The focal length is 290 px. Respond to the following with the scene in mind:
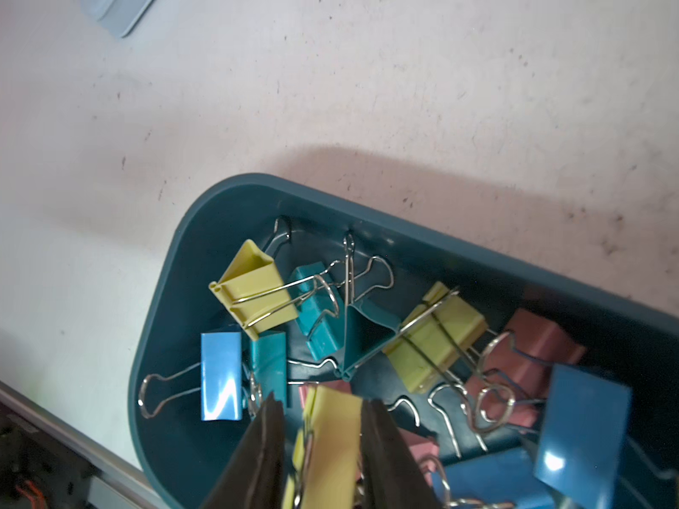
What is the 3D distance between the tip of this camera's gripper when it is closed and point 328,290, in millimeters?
81

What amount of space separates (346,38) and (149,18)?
20.1 centimetres

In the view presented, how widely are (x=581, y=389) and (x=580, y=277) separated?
57mm

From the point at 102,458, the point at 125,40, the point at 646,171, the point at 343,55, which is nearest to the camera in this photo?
the point at 646,171

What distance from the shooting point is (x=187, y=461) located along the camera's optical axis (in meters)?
0.16

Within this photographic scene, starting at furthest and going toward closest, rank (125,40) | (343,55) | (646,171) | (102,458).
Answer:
(125,40) → (102,458) → (343,55) → (646,171)

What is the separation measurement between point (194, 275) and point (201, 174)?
0.09 meters

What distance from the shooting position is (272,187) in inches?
5.42

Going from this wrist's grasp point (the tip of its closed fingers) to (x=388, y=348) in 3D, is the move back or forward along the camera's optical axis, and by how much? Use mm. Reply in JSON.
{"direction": "forward", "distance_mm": 68}

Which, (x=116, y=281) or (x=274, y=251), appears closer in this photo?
(x=274, y=251)

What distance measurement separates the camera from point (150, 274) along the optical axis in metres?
0.24

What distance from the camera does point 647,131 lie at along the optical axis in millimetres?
151

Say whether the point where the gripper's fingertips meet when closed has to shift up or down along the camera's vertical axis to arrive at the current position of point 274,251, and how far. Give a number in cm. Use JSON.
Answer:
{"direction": "up", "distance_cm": 5.2}

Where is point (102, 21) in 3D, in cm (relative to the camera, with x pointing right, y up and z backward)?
(-21.0, 19.3, -24.4)

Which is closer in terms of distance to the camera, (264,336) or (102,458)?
(264,336)

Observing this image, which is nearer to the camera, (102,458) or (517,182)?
(517,182)

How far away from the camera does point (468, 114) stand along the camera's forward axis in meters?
0.17

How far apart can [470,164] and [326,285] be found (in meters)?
0.11

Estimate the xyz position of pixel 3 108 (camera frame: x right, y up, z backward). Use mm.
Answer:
(-400, 161, -322)

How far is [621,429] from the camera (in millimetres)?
118

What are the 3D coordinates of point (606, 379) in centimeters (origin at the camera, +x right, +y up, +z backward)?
(11.3, -4.9, -12.5)

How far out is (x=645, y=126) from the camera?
0.15 meters

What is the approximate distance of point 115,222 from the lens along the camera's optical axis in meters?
0.26

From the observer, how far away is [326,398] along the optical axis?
0.301 ft

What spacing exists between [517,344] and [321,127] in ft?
0.56

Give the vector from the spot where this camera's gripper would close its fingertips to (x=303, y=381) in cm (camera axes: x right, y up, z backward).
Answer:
(-2.2, -3.0, -9.8)

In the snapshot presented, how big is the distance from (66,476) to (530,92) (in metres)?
0.45
